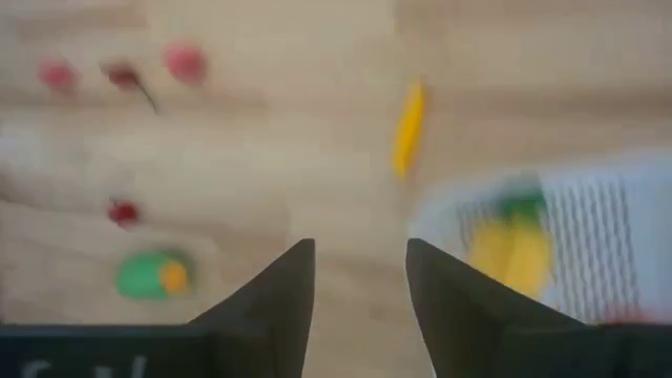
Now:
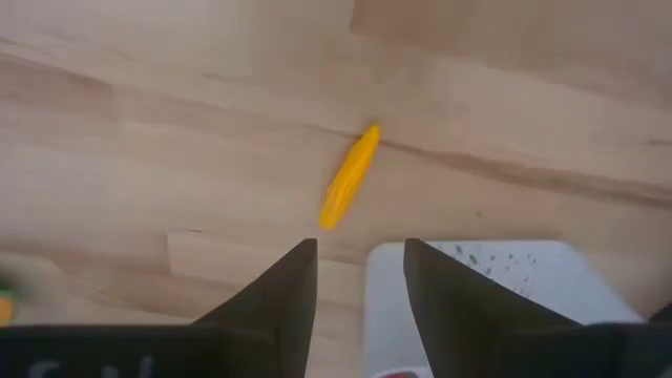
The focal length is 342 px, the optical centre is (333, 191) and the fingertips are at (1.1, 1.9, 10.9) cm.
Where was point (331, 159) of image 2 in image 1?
[393, 118]
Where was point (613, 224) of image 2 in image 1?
out of view
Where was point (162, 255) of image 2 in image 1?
[282, 224]
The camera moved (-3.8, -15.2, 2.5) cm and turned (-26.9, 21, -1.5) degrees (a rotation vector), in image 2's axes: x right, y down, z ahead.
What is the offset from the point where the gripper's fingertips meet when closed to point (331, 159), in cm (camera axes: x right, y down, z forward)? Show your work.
Match in image 1: (393, 118)
Lens distortion: small
Corrected for the turn = (393, 118) rotated by (26.9, -21, 1.5) degrees = (268, -87)
Disparity in y = -87 − 159 = -246 px
Pixels from centre = -87 − 191 = -278 px
Depth = (focal length × move down − pixels from centre × move ahead) ÷ disparity = (342 × (-15.2) − (-278) × 2.5) ÷ (-246) = (-5198.4 − (-695)) ÷ (-246) = -4503.4 ÷ (-246) = 18.3 cm
Right of the camera = (x − centre x) × depth ÷ focal length = (331 − 333) × 18.3 ÷ 342 = -0.1 cm
Down from the camera = (y − centre y) × depth ÷ focal length = (159 − 191) × 18.3 ÷ 342 = -1.7 cm
From the fingertips = (right, down, depth) − fingertips = (-0.1, -1.7, 18.3) − (1.1, 1.9, 10.9) = (-1.2, -3.6, 7.4) cm
If I closed now, would that point be between the fingertips? no
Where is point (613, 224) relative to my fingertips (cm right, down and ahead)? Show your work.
Match in image 1: out of view, so can't triangulate
Depth ≈ 20.1 cm
Right of the camera ≈ 16.7 cm
Down from the camera ≈ 2.0 cm
From the fingertips = (right, down, depth) − fingertips = (16.7, 2.0, 20.1) − (1.1, 1.9, 10.9) = (15.6, 0.1, 9.2) cm
If I closed now, would that point be between the fingertips? no
